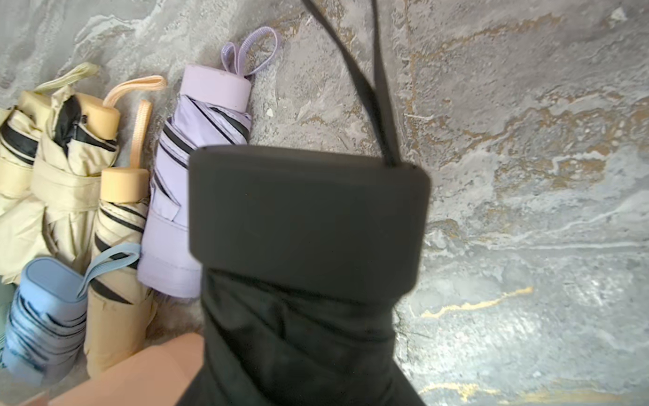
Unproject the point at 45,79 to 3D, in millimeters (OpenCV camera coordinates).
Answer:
(-305, -125, 318)

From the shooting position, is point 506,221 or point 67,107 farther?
point 67,107

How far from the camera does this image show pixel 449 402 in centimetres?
21.1

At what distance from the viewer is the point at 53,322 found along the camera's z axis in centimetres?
25.6

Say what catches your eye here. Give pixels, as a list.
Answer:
- black folded umbrella (308, 226)

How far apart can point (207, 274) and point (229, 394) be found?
0.023 metres

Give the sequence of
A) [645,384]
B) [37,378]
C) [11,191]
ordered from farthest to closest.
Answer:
[37,378]
[11,191]
[645,384]

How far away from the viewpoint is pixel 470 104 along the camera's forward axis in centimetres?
19.3

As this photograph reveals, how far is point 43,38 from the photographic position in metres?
0.313

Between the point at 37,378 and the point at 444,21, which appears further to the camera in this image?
the point at 37,378

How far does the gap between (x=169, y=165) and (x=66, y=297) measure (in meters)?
0.140

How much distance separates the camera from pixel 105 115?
0.818ft

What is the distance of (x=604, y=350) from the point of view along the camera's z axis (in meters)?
0.184

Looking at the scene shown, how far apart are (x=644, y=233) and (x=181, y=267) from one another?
0.279 meters

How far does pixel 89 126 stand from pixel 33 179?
67 mm

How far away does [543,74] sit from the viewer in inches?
7.11

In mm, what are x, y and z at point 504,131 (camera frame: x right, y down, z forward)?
(103, -39, 189)

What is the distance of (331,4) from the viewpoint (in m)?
0.214
